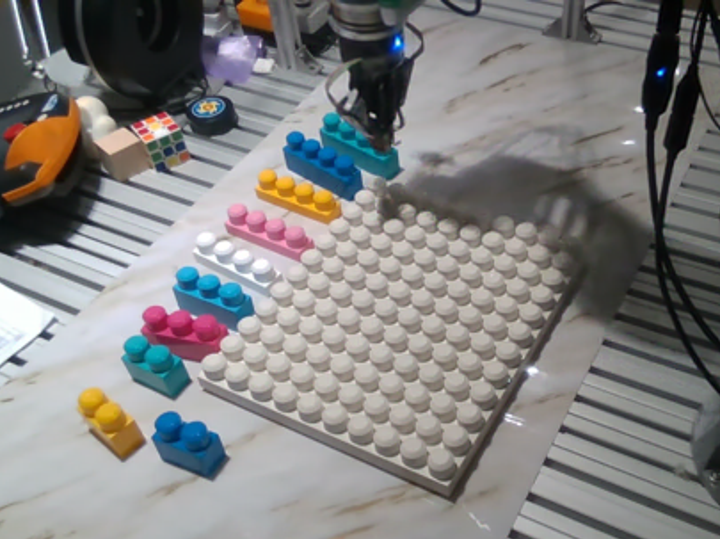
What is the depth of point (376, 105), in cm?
99.4
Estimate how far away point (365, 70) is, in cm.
92.7
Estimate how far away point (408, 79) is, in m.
1.016
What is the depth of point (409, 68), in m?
1.010
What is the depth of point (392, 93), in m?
0.993
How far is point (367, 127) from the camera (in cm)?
98.3
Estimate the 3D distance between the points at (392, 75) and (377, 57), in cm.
6.0
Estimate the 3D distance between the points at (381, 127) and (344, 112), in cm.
6.7
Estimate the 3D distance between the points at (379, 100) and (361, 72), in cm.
5.1
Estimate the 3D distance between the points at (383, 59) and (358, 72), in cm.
3.4
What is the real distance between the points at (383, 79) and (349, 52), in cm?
6.3
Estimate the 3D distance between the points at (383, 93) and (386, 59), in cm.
5.5
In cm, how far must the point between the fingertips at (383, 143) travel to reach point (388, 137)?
1.0
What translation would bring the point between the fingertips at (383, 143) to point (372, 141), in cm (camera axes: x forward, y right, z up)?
-2.0, -1.2, -0.2
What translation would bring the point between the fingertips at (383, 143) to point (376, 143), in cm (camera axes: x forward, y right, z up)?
-2.2, -0.7, -0.5
